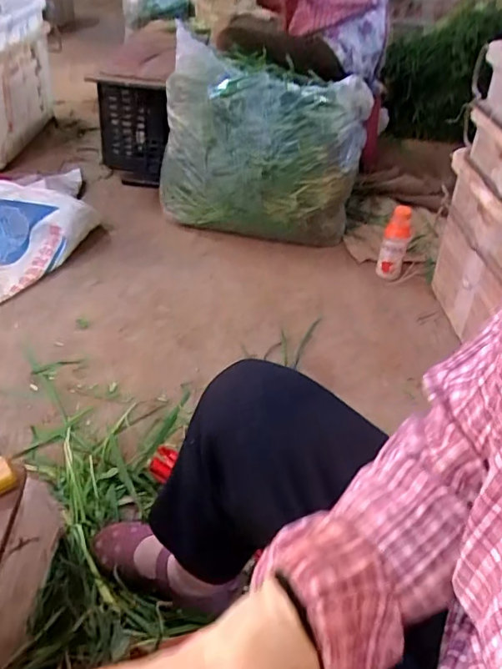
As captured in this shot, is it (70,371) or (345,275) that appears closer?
(70,371)

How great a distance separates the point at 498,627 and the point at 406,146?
191.0 cm

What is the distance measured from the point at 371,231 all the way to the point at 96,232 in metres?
0.759

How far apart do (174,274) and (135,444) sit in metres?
0.553

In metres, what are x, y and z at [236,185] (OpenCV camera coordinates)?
(-0.038, -0.385, 1.365)

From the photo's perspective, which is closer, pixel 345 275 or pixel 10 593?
pixel 10 593

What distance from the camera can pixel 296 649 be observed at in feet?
0.948

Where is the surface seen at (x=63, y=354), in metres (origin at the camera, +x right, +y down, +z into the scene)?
(-0.399, 0.042, 1.126)

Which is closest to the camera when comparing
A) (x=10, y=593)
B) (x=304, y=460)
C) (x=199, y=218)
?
(x=304, y=460)

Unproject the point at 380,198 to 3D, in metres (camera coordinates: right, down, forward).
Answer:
(0.419, -0.437, 1.703)

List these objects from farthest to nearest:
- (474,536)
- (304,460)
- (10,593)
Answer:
(10,593)
(304,460)
(474,536)

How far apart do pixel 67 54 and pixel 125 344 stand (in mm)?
1499

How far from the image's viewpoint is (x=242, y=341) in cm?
124.4

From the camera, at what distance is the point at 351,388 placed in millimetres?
1103

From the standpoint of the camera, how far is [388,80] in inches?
78.93

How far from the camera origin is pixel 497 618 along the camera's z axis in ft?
0.838

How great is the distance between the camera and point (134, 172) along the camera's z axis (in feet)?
5.801

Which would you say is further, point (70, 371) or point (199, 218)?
point (199, 218)

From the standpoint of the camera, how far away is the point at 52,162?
5.565 feet

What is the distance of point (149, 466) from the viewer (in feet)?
3.016

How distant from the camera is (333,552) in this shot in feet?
1.050

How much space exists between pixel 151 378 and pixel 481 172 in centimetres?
80.2

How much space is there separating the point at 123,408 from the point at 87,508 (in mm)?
227
